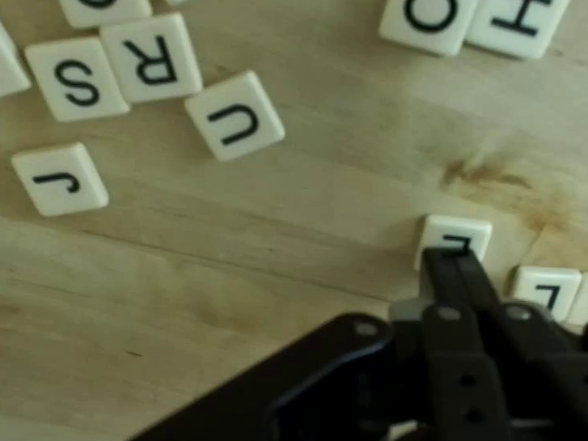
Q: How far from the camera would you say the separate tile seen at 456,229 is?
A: 0.164 metres.
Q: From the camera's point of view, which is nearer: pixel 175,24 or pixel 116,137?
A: Pixel 175,24.
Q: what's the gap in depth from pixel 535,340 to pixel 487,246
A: 0.054 metres.
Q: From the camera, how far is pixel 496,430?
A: 0.082 metres.
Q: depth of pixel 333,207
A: 0.164 metres.
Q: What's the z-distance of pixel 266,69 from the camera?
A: 0.143 metres.
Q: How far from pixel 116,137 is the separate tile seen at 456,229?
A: 0.094 metres.
